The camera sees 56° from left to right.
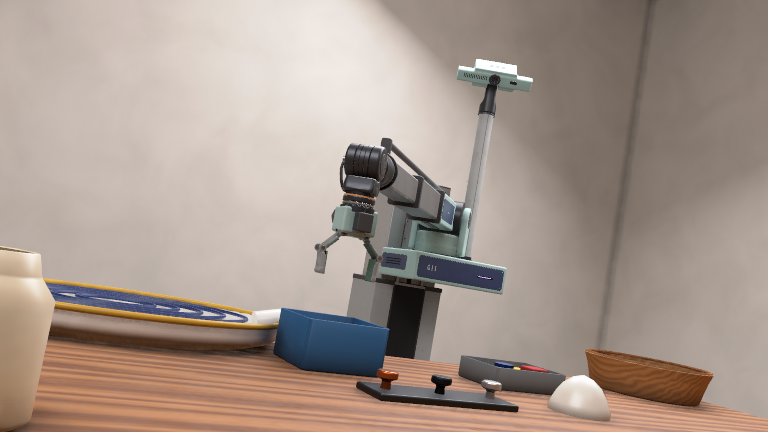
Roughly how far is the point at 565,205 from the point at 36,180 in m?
2.709

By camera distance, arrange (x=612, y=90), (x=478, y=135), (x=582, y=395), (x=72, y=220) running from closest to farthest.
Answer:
(x=582, y=395) → (x=478, y=135) → (x=72, y=220) → (x=612, y=90)

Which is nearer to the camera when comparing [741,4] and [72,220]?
[72,220]

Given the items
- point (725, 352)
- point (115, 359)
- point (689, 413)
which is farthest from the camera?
point (725, 352)

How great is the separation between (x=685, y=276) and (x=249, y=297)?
225.2 centimetres

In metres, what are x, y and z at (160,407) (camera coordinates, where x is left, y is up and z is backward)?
(0.246, -0.211, -0.789)

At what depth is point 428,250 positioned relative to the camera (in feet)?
7.515

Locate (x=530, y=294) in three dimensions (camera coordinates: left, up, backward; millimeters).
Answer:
(-811, -435, -3969)

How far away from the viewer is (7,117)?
9.209ft

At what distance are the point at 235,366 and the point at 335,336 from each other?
18.7 cm

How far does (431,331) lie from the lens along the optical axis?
2.507m

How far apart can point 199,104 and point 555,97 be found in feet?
6.550

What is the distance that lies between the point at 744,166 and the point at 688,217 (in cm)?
39.3

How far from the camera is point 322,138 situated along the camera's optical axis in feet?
11.171

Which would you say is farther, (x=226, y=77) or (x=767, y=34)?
(x=767, y=34)

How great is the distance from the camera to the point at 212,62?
316.7 cm

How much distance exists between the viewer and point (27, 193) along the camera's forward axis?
2.841m

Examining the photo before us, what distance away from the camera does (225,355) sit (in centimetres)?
124.6

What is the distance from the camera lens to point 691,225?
3791 millimetres

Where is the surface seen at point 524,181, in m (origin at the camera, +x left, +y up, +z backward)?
(-0.773, 0.190, -3.945)

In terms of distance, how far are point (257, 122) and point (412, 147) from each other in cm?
81.0

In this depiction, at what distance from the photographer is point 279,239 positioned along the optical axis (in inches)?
130.40

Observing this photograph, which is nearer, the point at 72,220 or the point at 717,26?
the point at 72,220
